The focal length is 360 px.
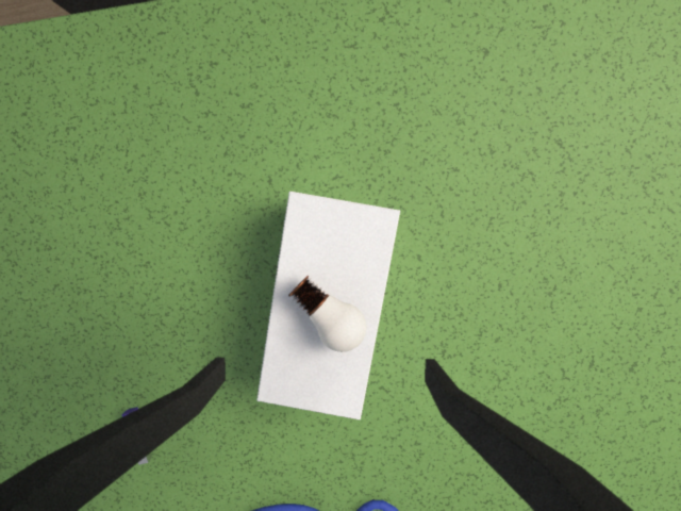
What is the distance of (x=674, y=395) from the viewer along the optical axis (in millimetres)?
281

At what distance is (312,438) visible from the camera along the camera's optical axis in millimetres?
295

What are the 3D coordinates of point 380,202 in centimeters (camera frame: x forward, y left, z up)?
(27.3, -3.0, 4.0)

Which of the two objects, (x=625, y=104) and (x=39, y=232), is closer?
(x=625, y=104)

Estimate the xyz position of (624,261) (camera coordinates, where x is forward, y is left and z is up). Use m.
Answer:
(0.271, -0.212, -0.004)

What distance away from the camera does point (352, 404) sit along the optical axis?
0.227 m

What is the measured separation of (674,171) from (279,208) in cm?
29.0

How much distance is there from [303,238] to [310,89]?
4.79 inches

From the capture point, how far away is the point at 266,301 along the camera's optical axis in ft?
0.932

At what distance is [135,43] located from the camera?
26.6cm

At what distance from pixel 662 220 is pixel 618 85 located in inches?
4.07

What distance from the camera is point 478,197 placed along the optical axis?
270 millimetres

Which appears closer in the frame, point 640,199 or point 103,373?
point 640,199

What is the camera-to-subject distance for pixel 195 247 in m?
0.282

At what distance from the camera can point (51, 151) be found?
27.7 cm

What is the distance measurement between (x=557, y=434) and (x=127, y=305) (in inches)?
14.08
